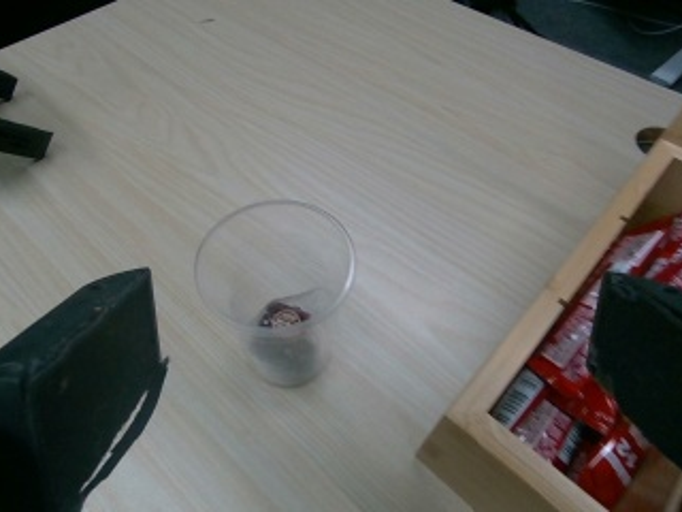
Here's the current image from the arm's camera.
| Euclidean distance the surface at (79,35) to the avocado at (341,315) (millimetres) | Can't see any avocado. |
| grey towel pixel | Grey towel not visible. |
| cup position in the image | (273,289) |
| the surface at (222,67)/the surface at (218,491) farther from lens | surface at (222,67) |
